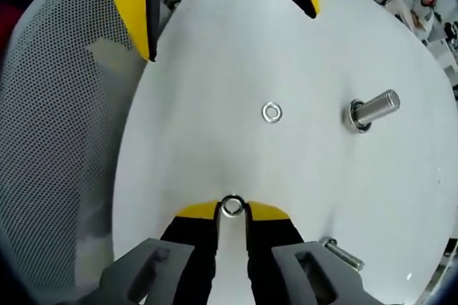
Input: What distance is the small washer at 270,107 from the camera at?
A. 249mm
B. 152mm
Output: B
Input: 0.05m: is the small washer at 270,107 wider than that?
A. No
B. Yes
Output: A
